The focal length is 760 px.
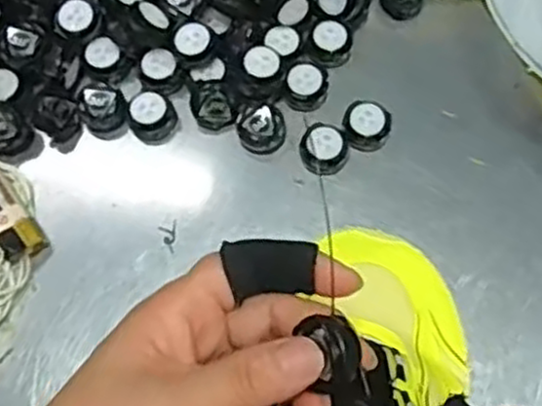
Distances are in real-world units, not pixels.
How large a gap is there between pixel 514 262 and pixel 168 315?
0.22 m

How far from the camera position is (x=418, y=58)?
0.47m

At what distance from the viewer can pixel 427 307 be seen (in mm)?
398

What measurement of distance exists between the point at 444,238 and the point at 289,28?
0.506 feet

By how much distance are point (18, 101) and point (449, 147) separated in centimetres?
25.1

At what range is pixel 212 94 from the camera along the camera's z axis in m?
0.43

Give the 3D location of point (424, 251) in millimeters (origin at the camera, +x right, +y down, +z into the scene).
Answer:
(85, 27, 417)

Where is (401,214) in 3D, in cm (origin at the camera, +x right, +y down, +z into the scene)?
(7.4, 0.7, 42.8)

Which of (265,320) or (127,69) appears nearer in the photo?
(265,320)

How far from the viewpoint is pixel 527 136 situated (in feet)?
1.47

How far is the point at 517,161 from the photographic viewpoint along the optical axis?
43.8 cm

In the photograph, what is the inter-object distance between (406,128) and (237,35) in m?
0.11

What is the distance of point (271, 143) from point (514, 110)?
0.15 m

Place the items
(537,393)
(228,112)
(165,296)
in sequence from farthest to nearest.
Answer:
(228,112) → (537,393) → (165,296)

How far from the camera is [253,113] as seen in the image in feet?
1.43

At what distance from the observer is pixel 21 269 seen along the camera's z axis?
418 millimetres

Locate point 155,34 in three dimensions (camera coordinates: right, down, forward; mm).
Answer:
(-68, -100, 452)

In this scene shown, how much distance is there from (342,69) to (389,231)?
0.356ft

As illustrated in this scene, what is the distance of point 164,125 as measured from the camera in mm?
439

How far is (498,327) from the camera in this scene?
1.328 feet

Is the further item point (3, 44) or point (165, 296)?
point (3, 44)

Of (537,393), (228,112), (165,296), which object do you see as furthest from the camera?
(228,112)

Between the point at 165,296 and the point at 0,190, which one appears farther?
the point at 0,190
